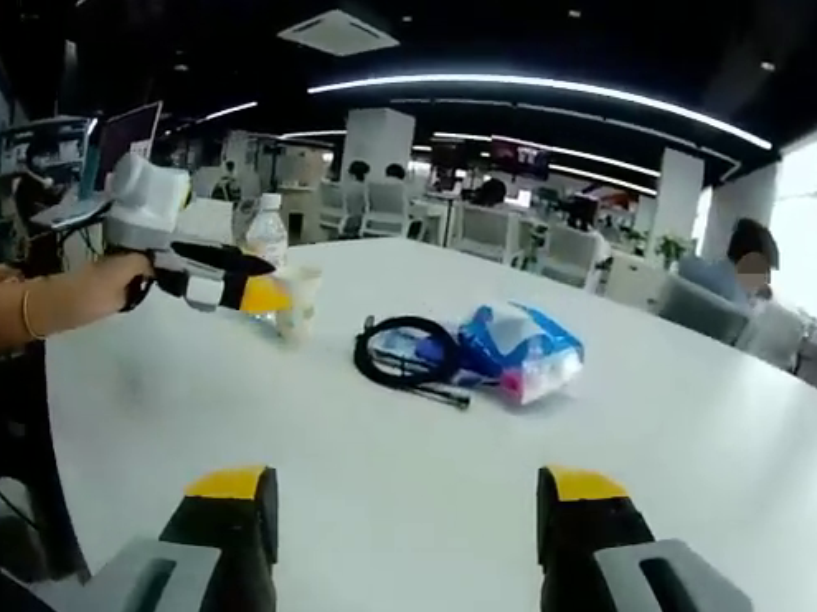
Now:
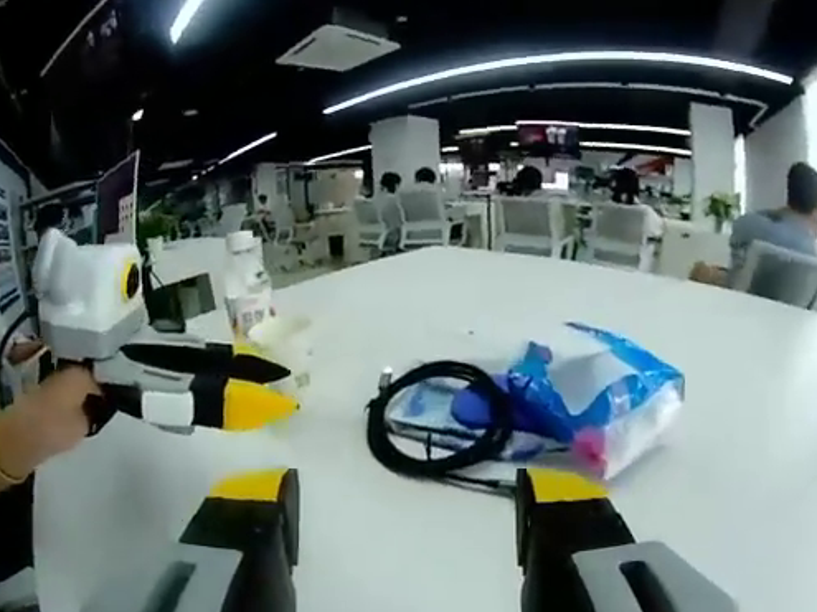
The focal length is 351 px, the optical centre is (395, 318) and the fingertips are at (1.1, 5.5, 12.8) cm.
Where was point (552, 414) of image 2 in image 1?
[487, 356]
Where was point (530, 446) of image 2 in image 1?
[471, 378]
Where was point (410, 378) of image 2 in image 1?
[387, 324]
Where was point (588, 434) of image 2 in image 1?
[512, 371]
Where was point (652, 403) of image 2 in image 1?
[558, 358]
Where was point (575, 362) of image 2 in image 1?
[508, 321]
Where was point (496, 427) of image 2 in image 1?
[448, 364]
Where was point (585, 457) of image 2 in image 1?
[508, 387]
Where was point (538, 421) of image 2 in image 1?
[478, 363]
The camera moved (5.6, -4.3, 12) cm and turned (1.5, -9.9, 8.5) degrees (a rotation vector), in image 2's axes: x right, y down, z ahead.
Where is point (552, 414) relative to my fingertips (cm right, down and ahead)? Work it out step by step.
In image 1: (487, 356)
Lens distortion: too large to triangulate
Depth ≈ 24.6 cm
Right of the camera ≈ 12.1 cm
Down from the camera ≈ 7.5 cm
From the fingertips = (right, down, depth) - fingertips = (12.1, 7.5, 24.6) - (1.1, 5.5, 12.8) = (11.0, 2.0, 11.8) cm
Would closing now pinch that exact spot? no
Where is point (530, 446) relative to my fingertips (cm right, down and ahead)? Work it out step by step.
In image 1: (471, 378)
Lens distortion: too large to triangulate
Depth ≈ 25.6 cm
Right of the camera ≈ 10.9 cm
Down from the camera ≈ 10.3 cm
From the fingertips = (right, down, depth) - fingertips = (10.9, 10.3, 25.6) - (1.1, 5.5, 12.8) = (9.8, 4.8, 12.8) cm
Would closing now pinch that exact spot? no
